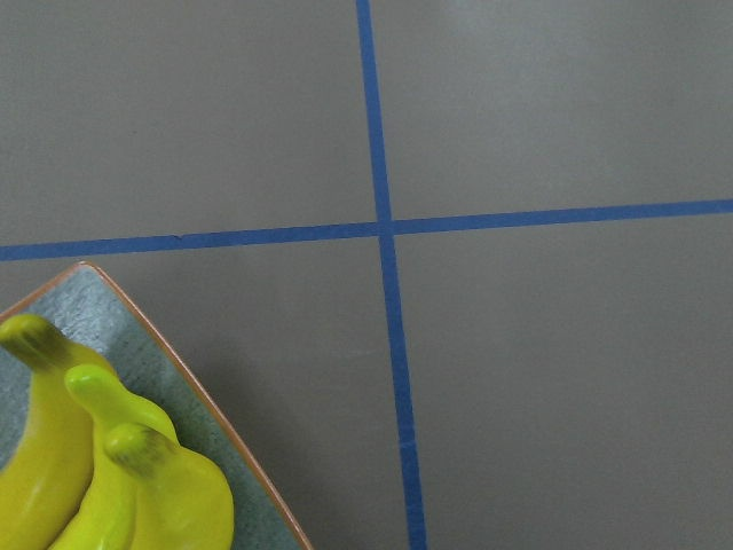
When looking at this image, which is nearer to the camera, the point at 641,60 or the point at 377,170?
the point at 377,170

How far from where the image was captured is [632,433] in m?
0.327

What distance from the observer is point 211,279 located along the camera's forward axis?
0.340 m

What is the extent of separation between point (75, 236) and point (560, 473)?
33.8 centimetres

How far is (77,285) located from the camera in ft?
0.884

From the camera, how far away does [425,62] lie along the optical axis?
39.6cm

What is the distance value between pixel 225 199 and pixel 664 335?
303mm

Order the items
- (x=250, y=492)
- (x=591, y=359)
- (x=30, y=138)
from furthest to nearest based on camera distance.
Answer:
(x=30, y=138) → (x=591, y=359) → (x=250, y=492)

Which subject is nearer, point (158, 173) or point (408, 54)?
point (158, 173)

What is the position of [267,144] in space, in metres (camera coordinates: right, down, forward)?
(-0.069, -0.092, 0.369)

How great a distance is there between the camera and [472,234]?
35.9 cm

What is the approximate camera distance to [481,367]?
333 mm

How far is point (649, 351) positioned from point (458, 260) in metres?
0.135

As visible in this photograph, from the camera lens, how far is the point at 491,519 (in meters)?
0.308

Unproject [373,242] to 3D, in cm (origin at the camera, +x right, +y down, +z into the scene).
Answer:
(0.5, -2.3, 35.3)

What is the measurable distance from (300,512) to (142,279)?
173 mm

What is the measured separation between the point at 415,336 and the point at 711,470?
0.648ft

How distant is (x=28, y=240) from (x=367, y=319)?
22.4 cm

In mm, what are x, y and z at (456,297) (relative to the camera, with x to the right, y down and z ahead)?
(58, 13, 345)

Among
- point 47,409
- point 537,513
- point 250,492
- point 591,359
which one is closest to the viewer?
point 47,409

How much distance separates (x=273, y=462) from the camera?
310 millimetres

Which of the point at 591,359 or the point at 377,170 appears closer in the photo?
the point at 591,359

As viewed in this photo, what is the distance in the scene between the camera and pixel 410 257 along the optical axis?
1.154 feet
